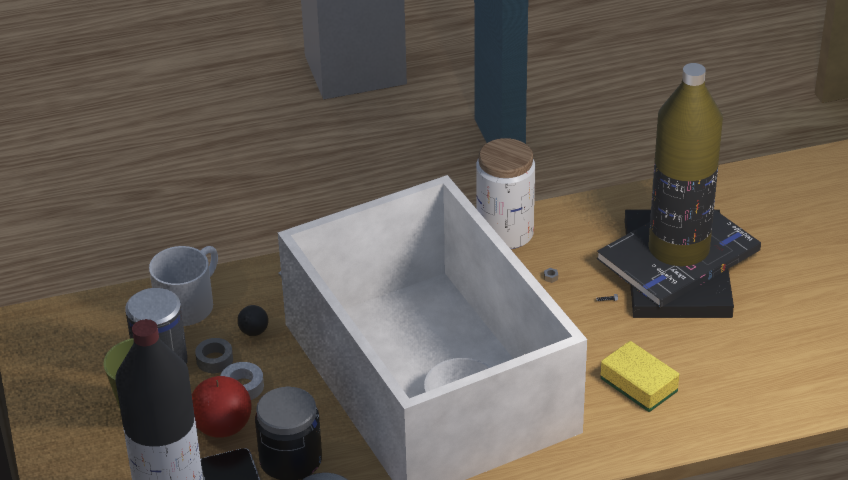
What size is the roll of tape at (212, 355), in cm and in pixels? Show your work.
Actual size ~ 5.0 cm
Endpoints: (196, 355), (232, 355)
Size in pixels = 232 - 196 = 36 px
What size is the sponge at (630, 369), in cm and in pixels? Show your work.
Actual size ~ 9.8 cm
Endpoints: (609, 355), (669, 396)
Size in pixels = sqrt((669 - 609)**2 + (396 - 355)**2) = 73 px
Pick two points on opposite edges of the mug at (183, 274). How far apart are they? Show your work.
Actual size ~ 11.3 cm
Endpoints: (183, 246), (183, 325)
Size in pixels = 325 - 246 = 79 px
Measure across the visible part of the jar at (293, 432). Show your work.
Actual size ~ 7.9 cm
Endpoints: (257, 435), (319, 431)
Size in pixels = sqrt((319 - 257)**2 + (435 - 431)**2) = 62 px
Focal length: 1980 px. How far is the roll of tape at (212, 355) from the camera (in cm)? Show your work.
Depth = focal length * actual size / size in pixels = 1980 * 5.0 / 36 = 275.0 cm
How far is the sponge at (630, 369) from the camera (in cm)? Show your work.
Depth = focal length * actual size / size in pixels = 1980 * 9.8 / 73 = 265.8 cm
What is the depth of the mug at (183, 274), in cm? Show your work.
Depth = focal length * actual size / size in pixels = 1980 * 11.3 / 79 = 283.2 cm
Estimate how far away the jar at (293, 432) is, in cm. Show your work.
Depth = focal length * actual size / size in pixels = 1980 * 7.9 / 62 = 252.3 cm
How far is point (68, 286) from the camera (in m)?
4.05
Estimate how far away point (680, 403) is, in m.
2.66
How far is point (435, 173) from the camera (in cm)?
430.8
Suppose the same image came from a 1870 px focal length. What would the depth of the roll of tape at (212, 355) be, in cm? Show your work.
Depth = focal length * actual size / size in pixels = 1870 * 5.0 / 36 = 259.7 cm
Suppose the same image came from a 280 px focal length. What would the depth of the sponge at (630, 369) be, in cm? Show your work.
Depth = focal length * actual size / size in pixels = 280 * 9.8 / 73 = 37.6 cm
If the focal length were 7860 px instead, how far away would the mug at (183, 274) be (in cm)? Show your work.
Depth = focal length * actual size / size in pixels = 7860 * 11.3 / 79 = 1124.3 cm
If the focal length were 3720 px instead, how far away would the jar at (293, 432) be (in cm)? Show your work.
Depth = focal length * actual size / size in pixels = 3720 * 7.9 / 62 = 474.0 cm
